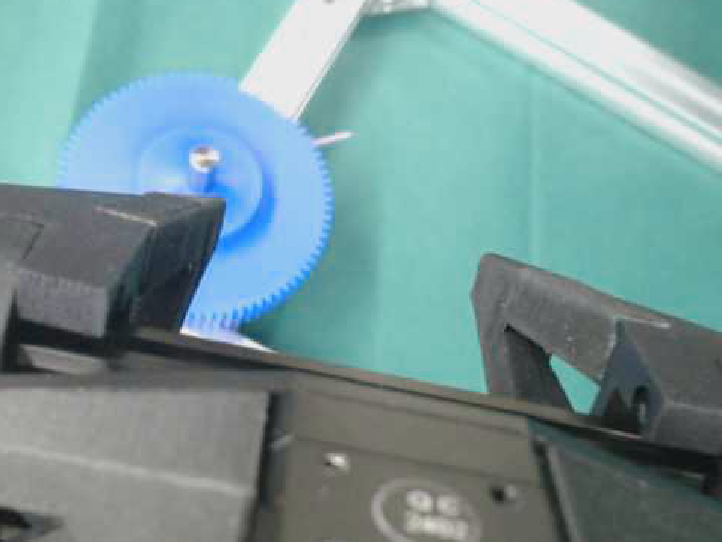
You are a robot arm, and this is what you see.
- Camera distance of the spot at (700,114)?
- approximately 52.4 cm
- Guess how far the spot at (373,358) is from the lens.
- approximately 45.3 cm
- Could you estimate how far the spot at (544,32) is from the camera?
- approximately 52.3 cm
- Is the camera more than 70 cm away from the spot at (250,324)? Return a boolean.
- false
